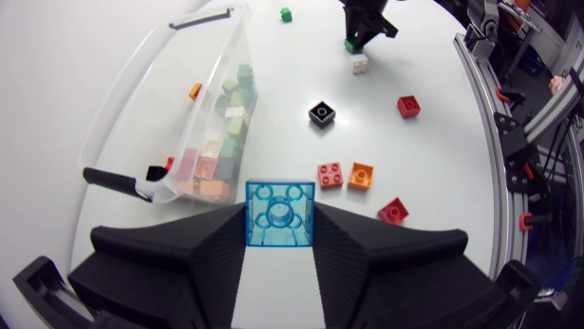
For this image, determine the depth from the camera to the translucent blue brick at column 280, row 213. 10.2cm
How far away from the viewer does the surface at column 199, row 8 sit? 64.7cm
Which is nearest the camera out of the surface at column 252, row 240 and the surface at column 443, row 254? the surface at column 443, row 254
